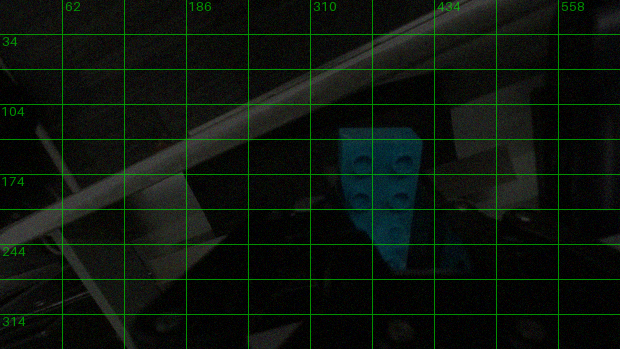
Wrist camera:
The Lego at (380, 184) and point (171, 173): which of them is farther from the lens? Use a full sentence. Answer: Between point (171, 173) and the Lego at (380, 184), the one that lies farther from the camera is point (171, 173).
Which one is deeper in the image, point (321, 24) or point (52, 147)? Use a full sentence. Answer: In this photo, of point (52, 147) and point (321, 24), the more distant one is point (52, 147).
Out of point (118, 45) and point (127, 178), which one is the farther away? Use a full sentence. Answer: Comparing how far point (118, 45) and point (127, 178) are from the camera, the farther is point (118, 45).
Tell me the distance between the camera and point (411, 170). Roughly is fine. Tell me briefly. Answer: The range from the camera to point (411, 170) is 6 inches.
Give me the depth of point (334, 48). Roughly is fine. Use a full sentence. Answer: The estimated depth of point (334, 48) from the camera is 45 inches.
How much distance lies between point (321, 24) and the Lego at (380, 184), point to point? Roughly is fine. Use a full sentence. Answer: The Lego at (380, 184) lies at a distance from point (321, 24) of about 43 inches.
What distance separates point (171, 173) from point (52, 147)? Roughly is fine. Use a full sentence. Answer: The real-world distance between point (171, 173) and point (52, 147) is approximately 59 inches.
